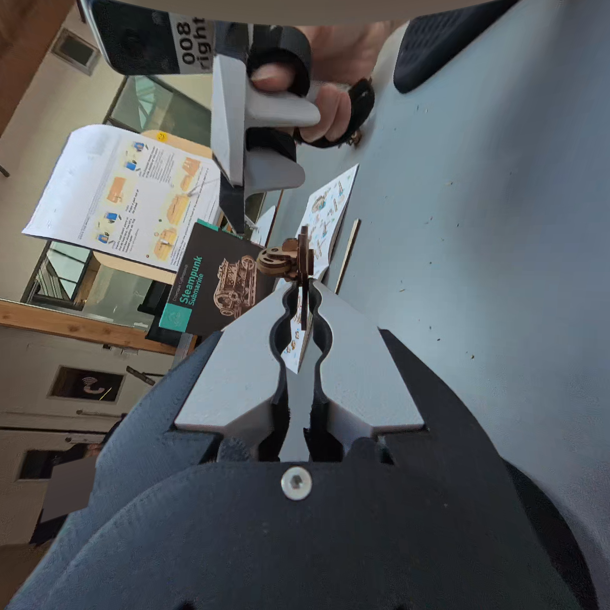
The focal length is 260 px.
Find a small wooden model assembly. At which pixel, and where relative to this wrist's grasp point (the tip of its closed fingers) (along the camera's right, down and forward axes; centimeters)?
[280, 260], offset (-1.2, -0.9, -1.7)

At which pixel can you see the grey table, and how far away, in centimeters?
(495, 264), 16.9 centimeters

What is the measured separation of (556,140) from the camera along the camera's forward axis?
161 mm

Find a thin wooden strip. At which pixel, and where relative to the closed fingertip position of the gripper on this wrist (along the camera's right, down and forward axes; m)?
[348, 254], offset (0.054, -0.049, 0.165)

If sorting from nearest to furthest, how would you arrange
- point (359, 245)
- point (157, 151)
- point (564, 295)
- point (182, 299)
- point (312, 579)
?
point (312, 579), point (564, 295), point (359, 245), point (182, 299), point (157, 151)

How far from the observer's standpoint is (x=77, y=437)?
12.310ft

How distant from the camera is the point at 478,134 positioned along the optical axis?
211 millimetres

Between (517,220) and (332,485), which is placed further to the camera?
(517,220)

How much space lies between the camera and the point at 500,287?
162 millimetres

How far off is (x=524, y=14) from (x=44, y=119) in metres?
5.099

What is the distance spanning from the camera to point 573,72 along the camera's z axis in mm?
164

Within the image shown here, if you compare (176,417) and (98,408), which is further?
(98,408)

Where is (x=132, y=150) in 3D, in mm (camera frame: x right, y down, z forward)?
(-393, -353, 584)

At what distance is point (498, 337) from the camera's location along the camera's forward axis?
15.5cm

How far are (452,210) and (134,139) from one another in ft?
2.304

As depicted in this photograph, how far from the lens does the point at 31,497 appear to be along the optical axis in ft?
11.543

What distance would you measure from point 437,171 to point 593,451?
226mm

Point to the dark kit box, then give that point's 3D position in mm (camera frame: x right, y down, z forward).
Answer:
[218,284], at (-157, -38, 462)

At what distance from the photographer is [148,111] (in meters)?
3.973

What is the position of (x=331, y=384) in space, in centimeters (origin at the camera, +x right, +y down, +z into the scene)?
(0.8, 2.3, 7.5)

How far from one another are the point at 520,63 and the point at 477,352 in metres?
0.228
